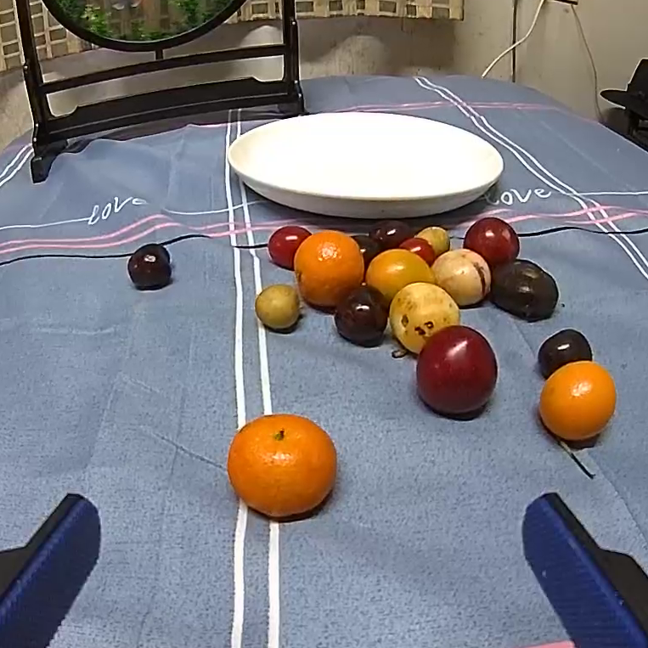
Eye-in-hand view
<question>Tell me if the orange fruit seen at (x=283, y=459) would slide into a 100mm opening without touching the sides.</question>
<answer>yes</answer>
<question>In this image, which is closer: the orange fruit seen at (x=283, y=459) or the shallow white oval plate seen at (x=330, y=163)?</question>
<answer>Looking at the orange fruit seen at (x=283, y=459) and the shallow white oval plate seen at (x=330, y=163), the camera sits closer to the orange fruit.</answer>
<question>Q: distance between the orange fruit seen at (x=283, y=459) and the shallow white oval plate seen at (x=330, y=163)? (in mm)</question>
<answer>Straight-line distance, the orange fruit seen at (x=283, y=459) to the shallow white oval plate seen at (x=330, y=163): 382mm.</answer>
